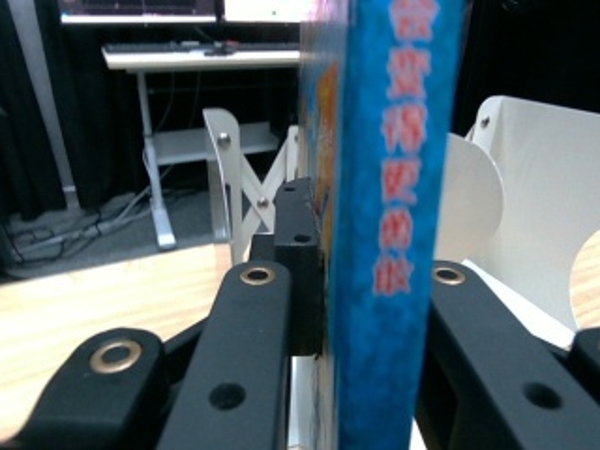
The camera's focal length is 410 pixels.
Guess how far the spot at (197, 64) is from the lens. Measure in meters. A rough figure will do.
1.55 m
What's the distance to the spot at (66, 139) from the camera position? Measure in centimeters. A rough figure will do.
187 cm
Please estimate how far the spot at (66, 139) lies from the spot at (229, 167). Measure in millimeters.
1900 mm
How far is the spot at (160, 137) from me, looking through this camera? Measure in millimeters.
1923 mm
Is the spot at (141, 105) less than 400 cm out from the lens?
Yes
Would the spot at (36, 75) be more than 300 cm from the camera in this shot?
No
